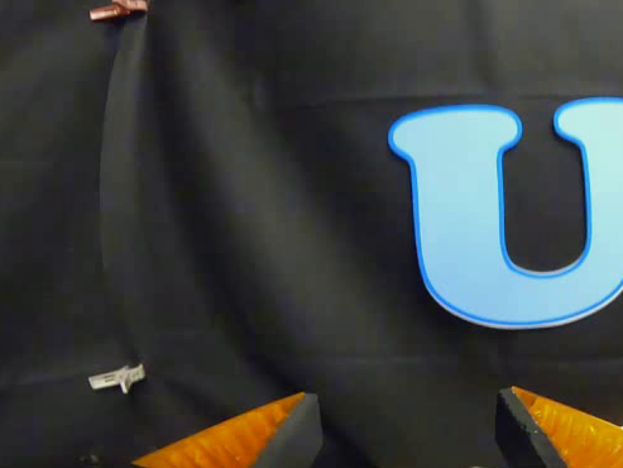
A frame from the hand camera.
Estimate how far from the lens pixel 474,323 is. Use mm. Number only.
455

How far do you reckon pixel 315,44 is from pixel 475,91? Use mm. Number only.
241

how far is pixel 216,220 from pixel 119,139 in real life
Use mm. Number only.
260

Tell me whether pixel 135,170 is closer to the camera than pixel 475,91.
No.

